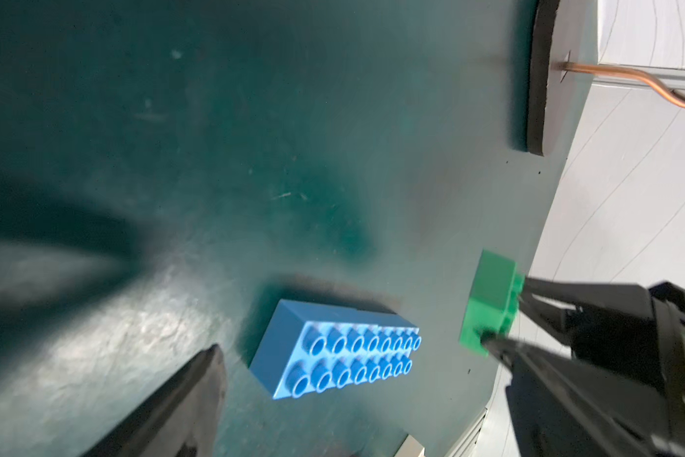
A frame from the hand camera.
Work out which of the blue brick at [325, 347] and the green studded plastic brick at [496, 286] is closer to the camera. the blue brick
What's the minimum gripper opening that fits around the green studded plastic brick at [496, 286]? about 2.7 cm
